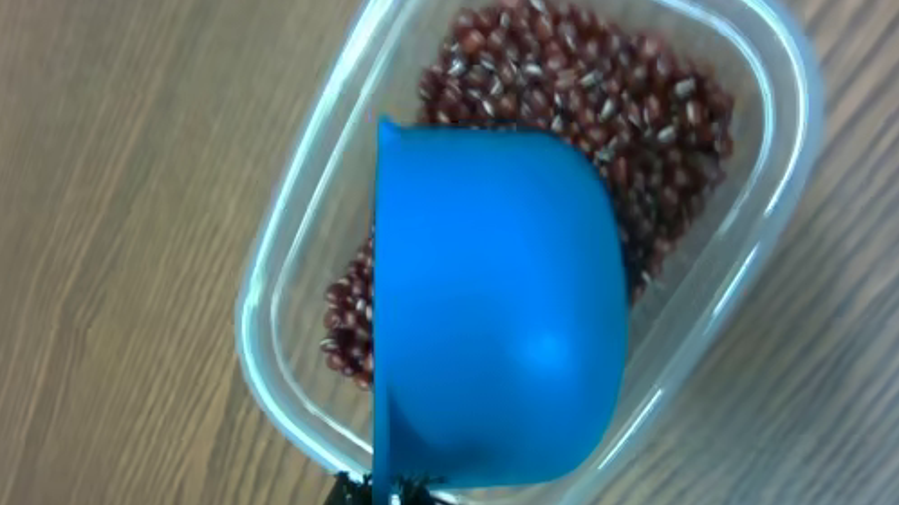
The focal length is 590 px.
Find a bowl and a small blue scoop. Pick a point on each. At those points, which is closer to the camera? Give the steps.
Bowl: pixel (722, 22), depth ≈ 13.6 cm
Small blue scoop: pixel (499, 302), depth ≈ 9.7 cm
Compare the depths: 9.7 < 13.6
Closer to the camera: small blue scoop
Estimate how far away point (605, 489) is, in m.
0.222
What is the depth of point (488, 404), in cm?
9.8
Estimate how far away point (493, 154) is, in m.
0.110
